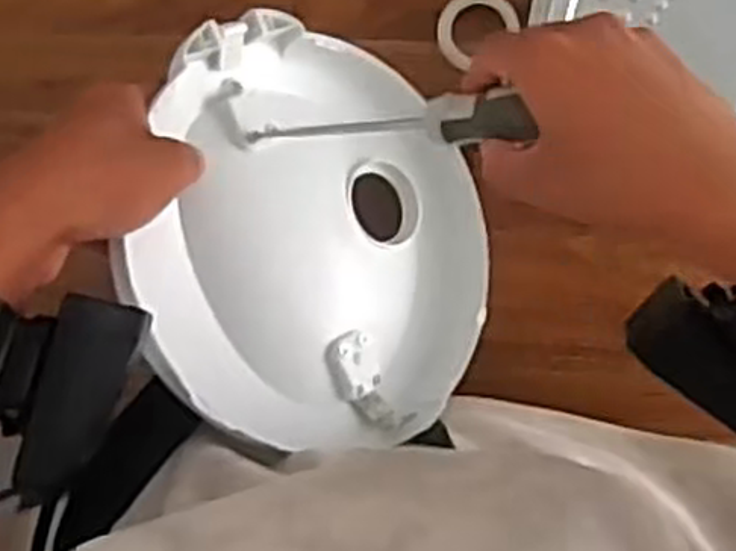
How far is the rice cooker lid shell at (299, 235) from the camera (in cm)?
53.8
